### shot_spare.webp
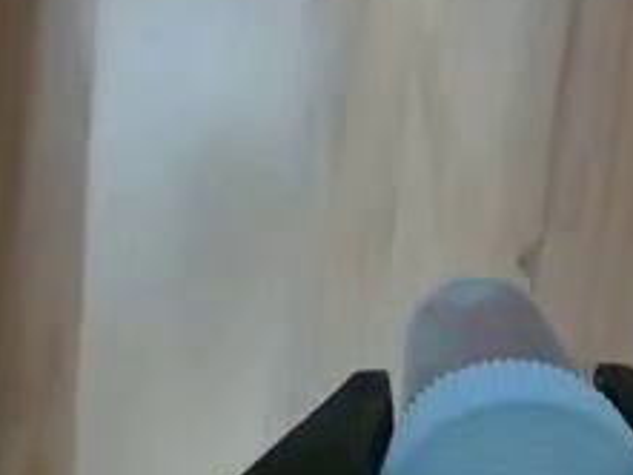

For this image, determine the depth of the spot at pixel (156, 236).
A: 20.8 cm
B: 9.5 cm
A
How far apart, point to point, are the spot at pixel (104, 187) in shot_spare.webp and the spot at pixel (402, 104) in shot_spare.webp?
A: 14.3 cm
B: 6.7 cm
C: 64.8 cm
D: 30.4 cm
B
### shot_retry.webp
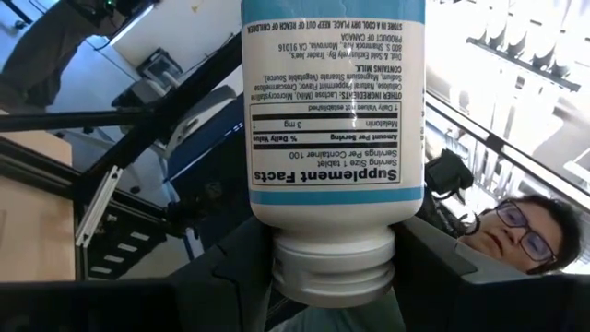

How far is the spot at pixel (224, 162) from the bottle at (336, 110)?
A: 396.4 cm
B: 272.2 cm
B
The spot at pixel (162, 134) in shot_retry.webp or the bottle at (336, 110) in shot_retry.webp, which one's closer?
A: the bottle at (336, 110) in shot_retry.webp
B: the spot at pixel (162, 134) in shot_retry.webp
A
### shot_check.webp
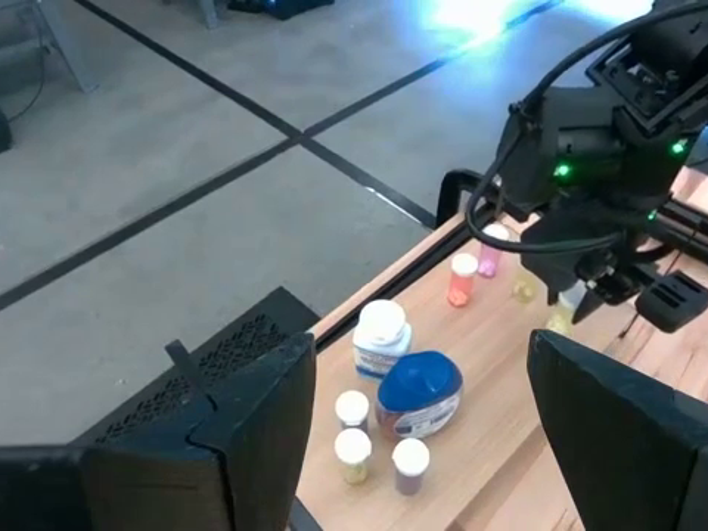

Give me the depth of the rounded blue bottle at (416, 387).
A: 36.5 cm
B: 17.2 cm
A
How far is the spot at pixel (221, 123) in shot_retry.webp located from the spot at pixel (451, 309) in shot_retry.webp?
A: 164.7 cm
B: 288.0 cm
B
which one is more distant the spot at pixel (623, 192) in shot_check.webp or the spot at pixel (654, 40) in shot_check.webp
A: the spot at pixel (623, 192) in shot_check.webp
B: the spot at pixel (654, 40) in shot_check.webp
A
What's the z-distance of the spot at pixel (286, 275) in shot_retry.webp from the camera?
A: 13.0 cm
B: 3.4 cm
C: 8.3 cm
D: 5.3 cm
C
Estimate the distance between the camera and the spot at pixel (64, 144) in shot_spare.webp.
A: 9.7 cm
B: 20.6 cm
B
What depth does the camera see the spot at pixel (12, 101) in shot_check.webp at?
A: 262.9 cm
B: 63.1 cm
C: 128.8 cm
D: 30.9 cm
A
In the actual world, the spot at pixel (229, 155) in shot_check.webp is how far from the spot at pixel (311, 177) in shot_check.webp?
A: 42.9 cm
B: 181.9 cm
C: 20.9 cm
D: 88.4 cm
A
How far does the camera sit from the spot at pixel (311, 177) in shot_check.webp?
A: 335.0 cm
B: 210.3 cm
B
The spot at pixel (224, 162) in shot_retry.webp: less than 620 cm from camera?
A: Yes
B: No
A
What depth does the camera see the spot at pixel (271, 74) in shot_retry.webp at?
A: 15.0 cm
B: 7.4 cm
B
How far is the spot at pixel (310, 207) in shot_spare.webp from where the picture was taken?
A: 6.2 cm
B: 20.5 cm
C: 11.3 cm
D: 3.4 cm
B
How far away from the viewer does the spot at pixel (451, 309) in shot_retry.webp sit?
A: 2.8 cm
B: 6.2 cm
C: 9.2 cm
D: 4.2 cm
B
